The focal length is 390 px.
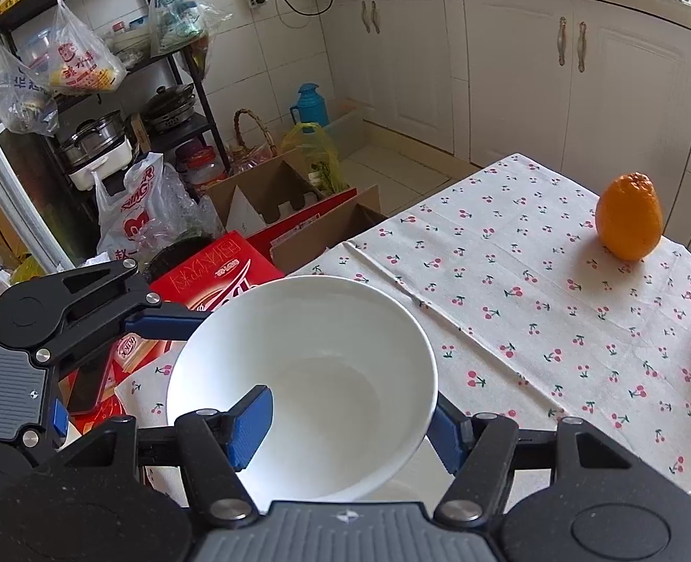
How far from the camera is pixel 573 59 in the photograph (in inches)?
31.03

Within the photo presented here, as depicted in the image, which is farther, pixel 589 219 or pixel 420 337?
pixel 589 219

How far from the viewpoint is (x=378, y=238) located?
0.430 m

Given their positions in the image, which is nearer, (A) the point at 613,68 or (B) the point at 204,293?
(B) the point at 204,293

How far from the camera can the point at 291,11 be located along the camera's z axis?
1456mm

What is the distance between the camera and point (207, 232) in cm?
114.8

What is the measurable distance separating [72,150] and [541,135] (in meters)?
1.495

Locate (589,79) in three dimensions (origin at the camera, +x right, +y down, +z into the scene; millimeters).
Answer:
(636, -543, 784)

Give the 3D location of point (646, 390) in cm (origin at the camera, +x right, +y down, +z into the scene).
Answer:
(25.6, 8.9, 25.1)

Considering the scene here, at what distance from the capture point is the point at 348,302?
0.542ft

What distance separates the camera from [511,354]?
304 millimetres

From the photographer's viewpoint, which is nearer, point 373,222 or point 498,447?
point 498,447

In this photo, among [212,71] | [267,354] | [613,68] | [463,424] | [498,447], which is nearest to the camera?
[498,447]

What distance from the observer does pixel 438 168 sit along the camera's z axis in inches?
60.48

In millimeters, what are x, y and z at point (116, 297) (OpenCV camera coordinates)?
(-117, 7, 176)

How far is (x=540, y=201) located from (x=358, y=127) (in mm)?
1448

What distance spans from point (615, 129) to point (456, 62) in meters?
0.579

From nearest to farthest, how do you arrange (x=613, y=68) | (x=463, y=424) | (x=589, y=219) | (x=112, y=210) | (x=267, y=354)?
(x=463, y=424) → (x=267, y=354) → (x=589, y=219) → (x=613, y=68) → (x=112, y=210)

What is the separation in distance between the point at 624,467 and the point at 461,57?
1343 mm

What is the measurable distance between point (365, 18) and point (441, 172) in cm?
72.5

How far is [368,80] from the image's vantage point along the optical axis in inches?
62.22

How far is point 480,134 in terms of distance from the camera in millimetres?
1250

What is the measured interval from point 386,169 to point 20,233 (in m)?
1.388
